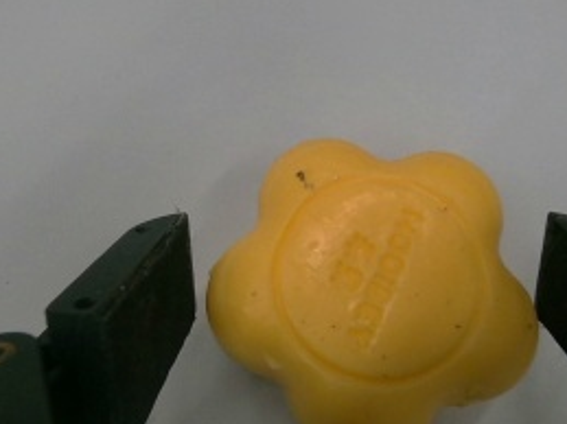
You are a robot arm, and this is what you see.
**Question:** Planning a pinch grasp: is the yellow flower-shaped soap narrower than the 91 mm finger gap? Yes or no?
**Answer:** Yes

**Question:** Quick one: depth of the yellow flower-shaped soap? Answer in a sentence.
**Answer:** The yellow flower-shaped soap appears at a camera distance of 87 mm.

